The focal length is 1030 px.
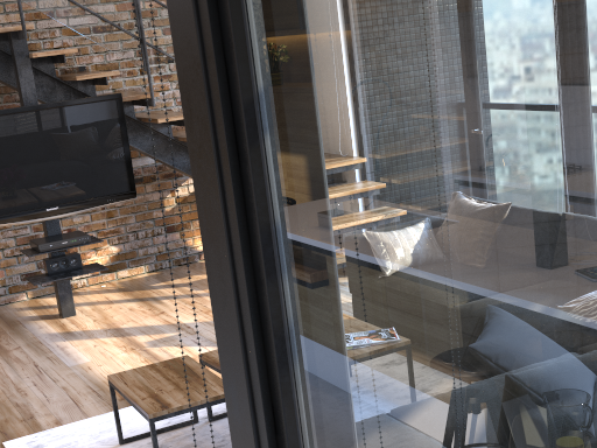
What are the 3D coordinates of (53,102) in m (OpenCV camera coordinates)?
(-1.76, -0.87, 7.55)

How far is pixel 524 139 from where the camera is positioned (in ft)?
2.80

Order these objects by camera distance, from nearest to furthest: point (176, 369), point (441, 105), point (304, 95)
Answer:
1. point (441, 105)
2. point (304, 95)
3. point (176, 369)

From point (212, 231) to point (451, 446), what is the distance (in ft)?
1.71

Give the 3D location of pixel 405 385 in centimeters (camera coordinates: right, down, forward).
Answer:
(12, 18, 111)

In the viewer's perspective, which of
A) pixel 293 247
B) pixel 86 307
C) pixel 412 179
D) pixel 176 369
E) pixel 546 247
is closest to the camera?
pixel 546 247

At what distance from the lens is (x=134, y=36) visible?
284 inches

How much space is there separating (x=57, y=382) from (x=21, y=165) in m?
1.72

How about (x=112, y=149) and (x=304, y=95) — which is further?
(x=112, y=149)

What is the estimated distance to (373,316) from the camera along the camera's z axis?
115 cm

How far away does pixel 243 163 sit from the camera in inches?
53.0

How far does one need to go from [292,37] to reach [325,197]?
0.19m

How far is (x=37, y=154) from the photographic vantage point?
7056 mm

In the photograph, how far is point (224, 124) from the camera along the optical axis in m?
1.34

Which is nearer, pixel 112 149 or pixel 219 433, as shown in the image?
pixel 219 433

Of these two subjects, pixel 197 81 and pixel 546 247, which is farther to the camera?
pixel 197 81

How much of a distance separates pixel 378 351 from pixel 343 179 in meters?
0.20

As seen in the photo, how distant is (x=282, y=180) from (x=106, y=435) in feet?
13.2

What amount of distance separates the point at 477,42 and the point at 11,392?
17.9ft

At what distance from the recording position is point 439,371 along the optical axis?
1044 millimetres

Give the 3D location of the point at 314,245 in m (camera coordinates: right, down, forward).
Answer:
(0.02, 0.03, 1.25)

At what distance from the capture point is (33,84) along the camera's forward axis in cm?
714

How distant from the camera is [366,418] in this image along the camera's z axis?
3.97ft
